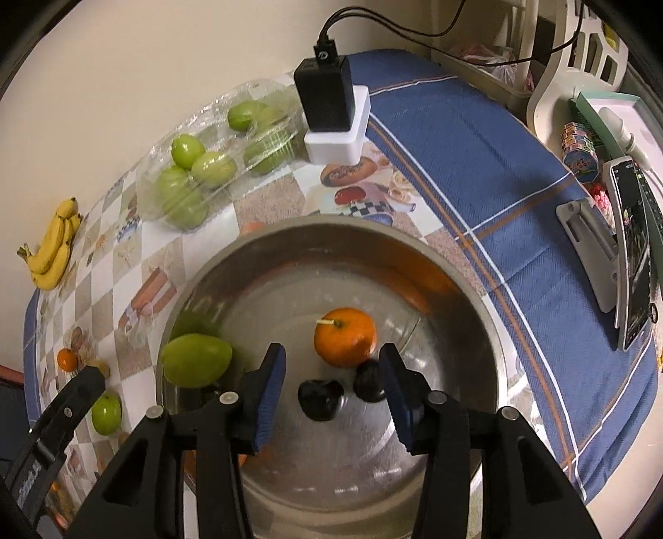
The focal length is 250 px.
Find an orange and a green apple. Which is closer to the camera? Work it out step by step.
Orange: at (346, 333), depth: about 13.8 cm
Green apple: at (187, 148), depth: about 22.5 cm
Compare the depths: 13.8 < 22.5
Closer to the camera: orange
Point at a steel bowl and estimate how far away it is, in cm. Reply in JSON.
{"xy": [344, 476], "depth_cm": 13.7}
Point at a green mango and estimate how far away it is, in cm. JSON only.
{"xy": [194, 360], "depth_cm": 14.3}
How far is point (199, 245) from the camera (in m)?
0.221
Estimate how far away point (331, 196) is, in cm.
20.9
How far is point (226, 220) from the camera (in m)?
0.224
